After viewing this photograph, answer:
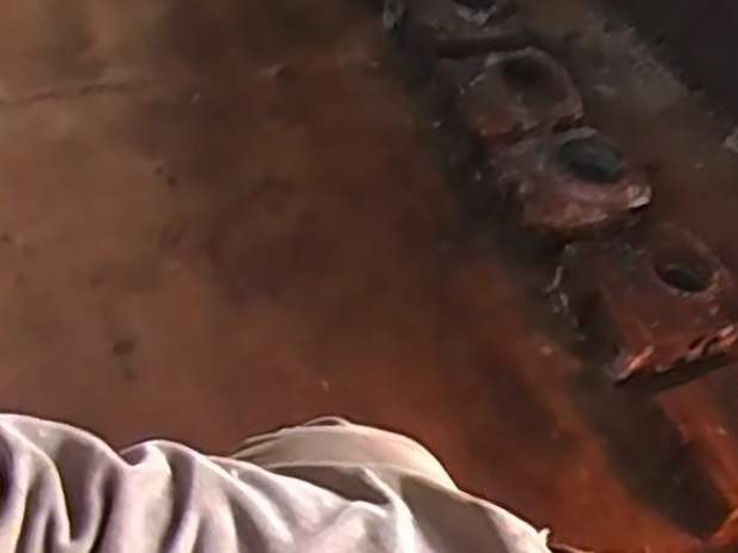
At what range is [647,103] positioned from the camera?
126.8 centimetres

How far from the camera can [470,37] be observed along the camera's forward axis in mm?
1258

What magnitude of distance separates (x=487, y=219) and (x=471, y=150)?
12.1 centimetres

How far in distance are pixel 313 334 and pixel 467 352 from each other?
0.17m

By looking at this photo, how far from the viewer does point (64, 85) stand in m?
1.15

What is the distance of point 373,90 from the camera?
1234mm

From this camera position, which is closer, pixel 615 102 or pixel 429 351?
pixel 429 351

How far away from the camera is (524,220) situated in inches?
42.32

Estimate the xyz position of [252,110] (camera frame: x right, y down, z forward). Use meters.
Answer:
(-0.145, -0.206, 1.183)

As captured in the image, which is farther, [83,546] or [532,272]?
[532,272]

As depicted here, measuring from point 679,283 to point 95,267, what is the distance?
2.103 ft

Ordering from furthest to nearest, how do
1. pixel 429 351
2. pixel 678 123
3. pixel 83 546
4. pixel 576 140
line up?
pixel 678 123, pixel 576 140, pixel 429 351, pixel 83 546

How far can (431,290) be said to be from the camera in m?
1.06

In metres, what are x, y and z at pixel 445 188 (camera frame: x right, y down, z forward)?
(0.092, -0.107, 1.145)

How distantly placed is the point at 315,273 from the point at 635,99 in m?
0.52

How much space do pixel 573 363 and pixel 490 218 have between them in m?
0.19

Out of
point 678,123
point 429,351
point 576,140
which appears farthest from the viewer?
point 678,123

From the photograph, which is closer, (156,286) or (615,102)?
(156,286)

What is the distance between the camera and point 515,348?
1038mm

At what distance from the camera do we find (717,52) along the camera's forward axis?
4.325 ft

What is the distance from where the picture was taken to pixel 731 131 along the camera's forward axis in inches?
50.12

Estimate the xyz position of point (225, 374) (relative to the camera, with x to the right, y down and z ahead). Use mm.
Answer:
(-154, 105, 1030)

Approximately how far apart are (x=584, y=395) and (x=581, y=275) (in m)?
0.14
